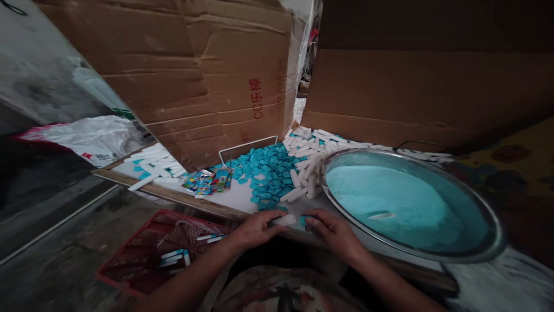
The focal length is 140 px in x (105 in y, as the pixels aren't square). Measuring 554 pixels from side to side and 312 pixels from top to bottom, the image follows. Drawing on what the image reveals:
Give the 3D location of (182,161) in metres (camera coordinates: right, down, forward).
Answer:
(-0.259, 0.018, 0.392)

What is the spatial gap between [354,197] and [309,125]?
436 millimetres

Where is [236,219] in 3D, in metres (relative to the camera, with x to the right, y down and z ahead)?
(-0.097, 0.222, 0.365)

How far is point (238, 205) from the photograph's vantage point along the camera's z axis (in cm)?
39.1

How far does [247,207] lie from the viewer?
1.265ft

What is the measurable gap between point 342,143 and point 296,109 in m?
0.480

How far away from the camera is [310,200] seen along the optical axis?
0.414 m

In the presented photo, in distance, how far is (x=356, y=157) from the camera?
0.490 metres

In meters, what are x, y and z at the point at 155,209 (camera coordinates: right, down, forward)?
(-0.901, 0.535, 1.046)

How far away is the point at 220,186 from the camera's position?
414 mm

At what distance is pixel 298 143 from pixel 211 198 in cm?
41.2

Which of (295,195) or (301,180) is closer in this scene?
(295,195)

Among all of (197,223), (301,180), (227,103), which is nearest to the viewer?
(227,103)

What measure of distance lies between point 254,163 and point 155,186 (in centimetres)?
32.6

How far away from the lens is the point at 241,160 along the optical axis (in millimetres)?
512

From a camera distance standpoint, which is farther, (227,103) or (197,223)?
(197,223)

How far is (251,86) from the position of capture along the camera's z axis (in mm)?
340

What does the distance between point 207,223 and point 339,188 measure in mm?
743

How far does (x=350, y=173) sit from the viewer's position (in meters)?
0.452

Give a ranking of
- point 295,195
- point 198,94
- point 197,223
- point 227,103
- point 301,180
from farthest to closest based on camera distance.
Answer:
point 197,223
point 301,180
point 295,195
point 227,103
point 198,94

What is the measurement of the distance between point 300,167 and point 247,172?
188 mm

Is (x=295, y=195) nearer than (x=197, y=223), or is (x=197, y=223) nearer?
(x=295, y=195)

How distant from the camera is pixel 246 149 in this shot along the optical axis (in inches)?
20.26
